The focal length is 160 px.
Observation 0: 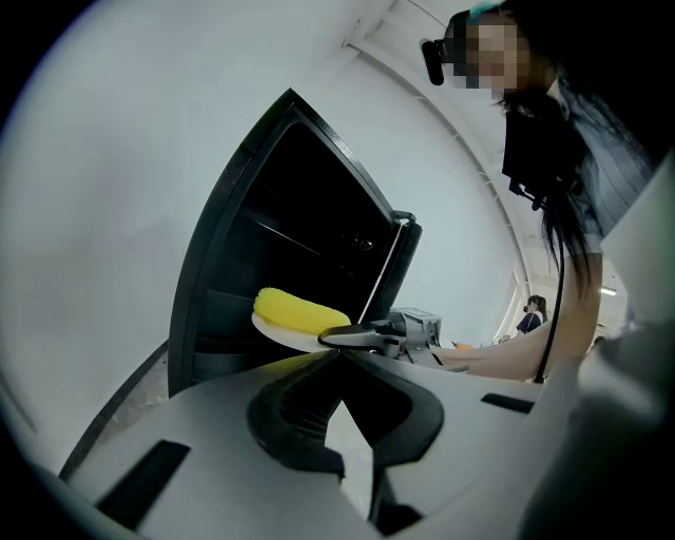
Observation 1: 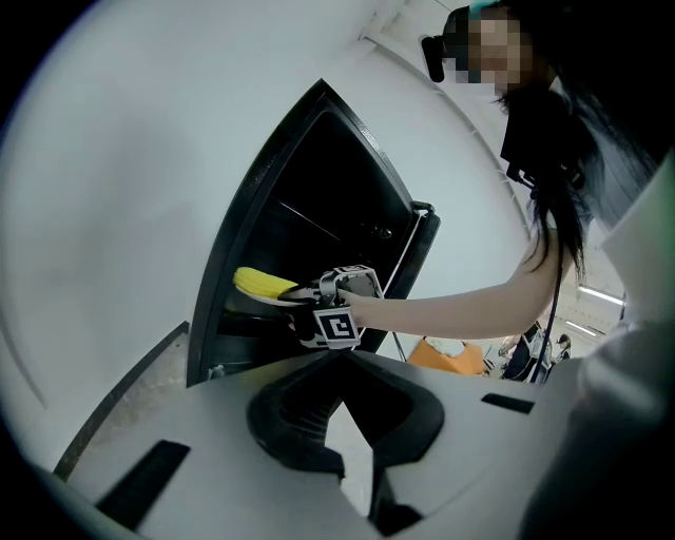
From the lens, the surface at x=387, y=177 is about 286 mm away.
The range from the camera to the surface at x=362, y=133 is 213 mm.
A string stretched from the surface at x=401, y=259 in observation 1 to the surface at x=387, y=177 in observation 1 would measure 205 mm.
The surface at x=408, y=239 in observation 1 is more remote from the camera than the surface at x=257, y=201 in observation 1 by 224 mm.
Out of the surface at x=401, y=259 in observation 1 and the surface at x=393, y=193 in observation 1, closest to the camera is the surface at x=393, y=193 in observation 1.
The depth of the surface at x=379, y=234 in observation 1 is 413 mm.
